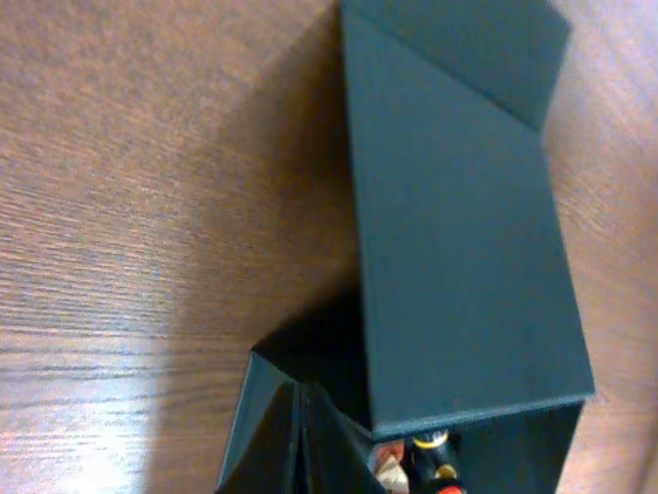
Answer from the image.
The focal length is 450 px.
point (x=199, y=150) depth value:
6.9 inches
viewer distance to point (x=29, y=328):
5.9 inches
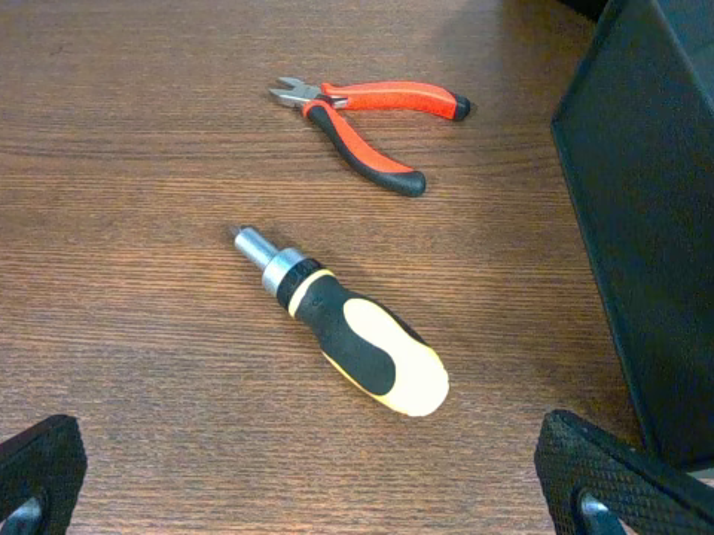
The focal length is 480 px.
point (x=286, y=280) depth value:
7.7 inches
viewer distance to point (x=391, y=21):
12.7 inches
